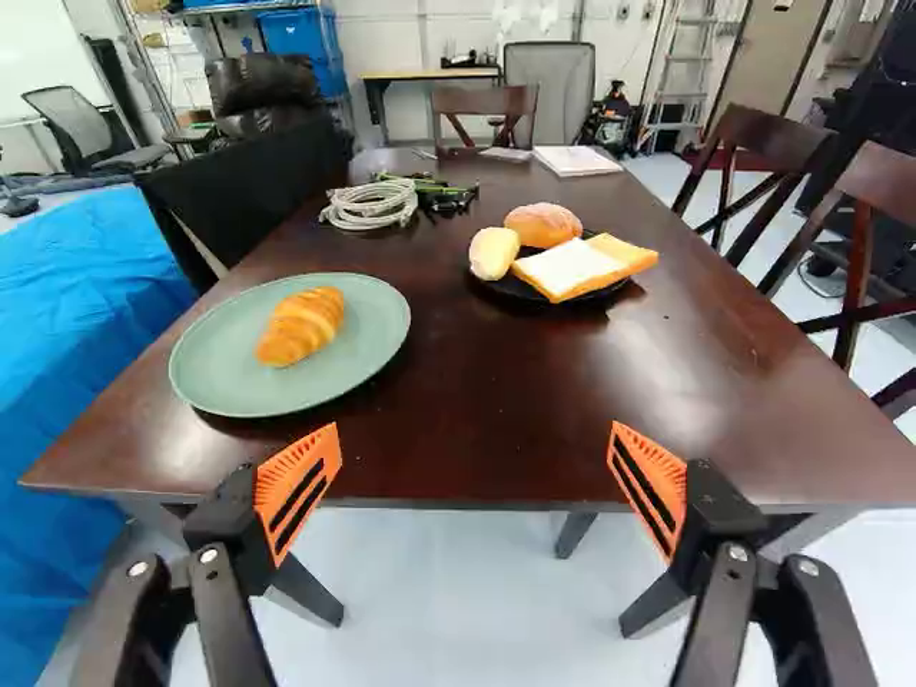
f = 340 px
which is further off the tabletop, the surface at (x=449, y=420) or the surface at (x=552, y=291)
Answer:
surface at (x=552, y=291)
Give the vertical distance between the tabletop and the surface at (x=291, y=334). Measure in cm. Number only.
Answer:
3.1
